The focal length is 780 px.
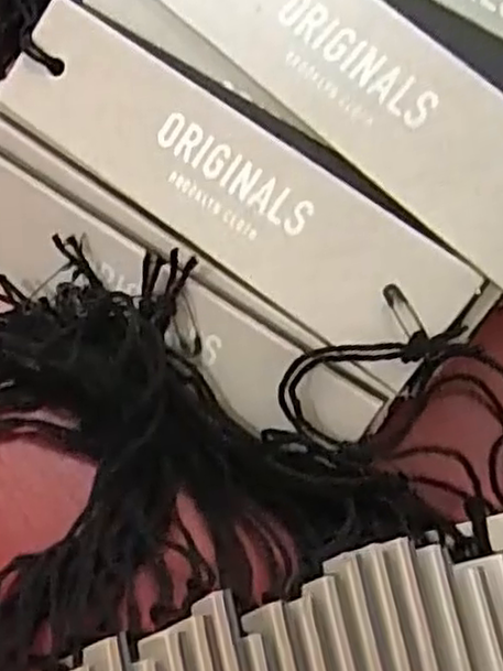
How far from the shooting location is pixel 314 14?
0.180m

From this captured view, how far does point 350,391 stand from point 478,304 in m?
0.034

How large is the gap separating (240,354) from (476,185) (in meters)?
0.065

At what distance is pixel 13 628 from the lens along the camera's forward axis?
17.1 centimetres

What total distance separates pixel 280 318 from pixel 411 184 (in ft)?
0.138

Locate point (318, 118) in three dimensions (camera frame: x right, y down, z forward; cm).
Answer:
(1.5, -5.0, 18.0)

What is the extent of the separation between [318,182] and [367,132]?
15mm

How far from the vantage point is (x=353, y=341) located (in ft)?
0.582

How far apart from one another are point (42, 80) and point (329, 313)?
95 millimetres

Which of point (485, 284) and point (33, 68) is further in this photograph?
point (33, 68)

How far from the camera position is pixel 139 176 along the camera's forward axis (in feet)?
0.627

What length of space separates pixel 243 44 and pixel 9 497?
12.2 centimetres

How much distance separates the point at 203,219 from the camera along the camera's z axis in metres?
0.187

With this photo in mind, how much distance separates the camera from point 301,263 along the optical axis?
0.183 m

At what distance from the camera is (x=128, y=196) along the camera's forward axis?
19.3cm

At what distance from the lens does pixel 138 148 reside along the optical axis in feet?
0.626

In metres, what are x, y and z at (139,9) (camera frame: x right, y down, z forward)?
(-0.028, -0.081, 0.191)

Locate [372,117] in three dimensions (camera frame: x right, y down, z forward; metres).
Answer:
(0.027, -0.049, 0.178)

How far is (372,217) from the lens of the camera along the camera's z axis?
0.582 feet
